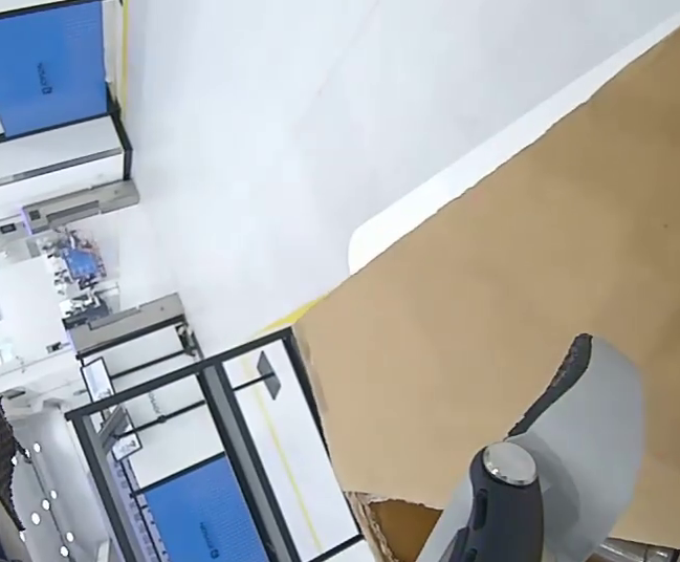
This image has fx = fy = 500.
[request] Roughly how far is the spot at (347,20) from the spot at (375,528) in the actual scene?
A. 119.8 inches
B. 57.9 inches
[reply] B
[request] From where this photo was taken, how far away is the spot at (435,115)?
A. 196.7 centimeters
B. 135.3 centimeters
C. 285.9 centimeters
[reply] B
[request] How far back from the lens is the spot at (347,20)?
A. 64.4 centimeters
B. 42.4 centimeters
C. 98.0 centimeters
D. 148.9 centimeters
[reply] D
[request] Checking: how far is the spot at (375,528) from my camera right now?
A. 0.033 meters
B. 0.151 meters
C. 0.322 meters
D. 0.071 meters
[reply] C
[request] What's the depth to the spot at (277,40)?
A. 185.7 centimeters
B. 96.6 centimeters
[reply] A
